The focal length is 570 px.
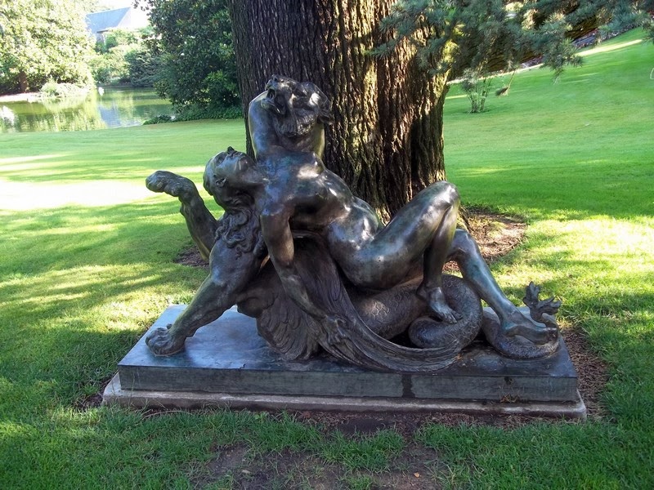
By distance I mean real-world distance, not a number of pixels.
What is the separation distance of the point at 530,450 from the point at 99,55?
74.9 meters

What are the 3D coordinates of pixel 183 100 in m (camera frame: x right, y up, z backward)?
(-8.14, 8.19, -32.28)

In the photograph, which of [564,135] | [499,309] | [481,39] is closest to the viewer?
[499,309]

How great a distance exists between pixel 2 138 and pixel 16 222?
55.2ft

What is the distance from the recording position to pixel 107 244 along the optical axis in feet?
24.8

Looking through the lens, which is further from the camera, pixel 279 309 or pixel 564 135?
pixel 564 135

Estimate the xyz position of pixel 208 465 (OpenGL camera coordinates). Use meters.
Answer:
(-0.63, -1.18, -3.02)

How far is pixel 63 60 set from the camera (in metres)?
46.3

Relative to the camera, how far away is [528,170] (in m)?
10.6

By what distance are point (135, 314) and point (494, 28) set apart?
12.2ft

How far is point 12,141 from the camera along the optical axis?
21.9 meters

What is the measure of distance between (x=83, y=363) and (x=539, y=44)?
3.80 metres

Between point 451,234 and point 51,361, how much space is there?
9.96 ft

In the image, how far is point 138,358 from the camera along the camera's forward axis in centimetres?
361

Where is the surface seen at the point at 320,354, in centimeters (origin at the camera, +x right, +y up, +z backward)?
(-4, -68, -354)

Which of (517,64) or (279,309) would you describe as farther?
(517,64)

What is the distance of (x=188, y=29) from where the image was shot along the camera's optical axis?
95.8 feet

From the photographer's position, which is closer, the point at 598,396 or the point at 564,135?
the point at 598,396

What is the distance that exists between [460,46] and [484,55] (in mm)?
255

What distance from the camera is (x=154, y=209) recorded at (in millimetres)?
9609

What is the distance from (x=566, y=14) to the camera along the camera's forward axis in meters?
3.92

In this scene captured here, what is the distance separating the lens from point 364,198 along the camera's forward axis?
5.52 m

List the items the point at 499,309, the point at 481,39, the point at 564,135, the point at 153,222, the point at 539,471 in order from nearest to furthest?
the point at 539,471 → the point at 499,309 → the point at 481,39 → the point at 153,222 → the point at 564,135
